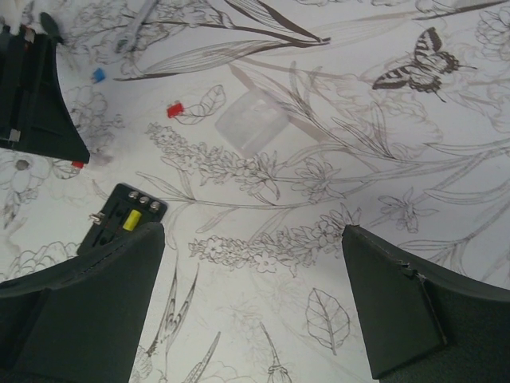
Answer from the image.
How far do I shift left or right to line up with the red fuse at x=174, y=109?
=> From here, 91mm left.
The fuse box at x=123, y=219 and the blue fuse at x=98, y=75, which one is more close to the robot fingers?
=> Pretty sure it's the fuse box.
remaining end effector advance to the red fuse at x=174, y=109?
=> 222mm forward.
